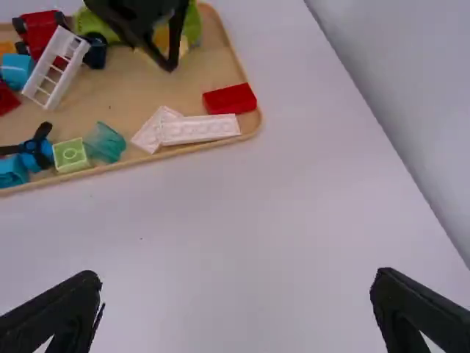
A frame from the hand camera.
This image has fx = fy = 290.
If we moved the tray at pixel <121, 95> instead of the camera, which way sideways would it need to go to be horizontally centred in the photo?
right

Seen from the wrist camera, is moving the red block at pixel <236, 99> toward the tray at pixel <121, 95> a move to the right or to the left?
left

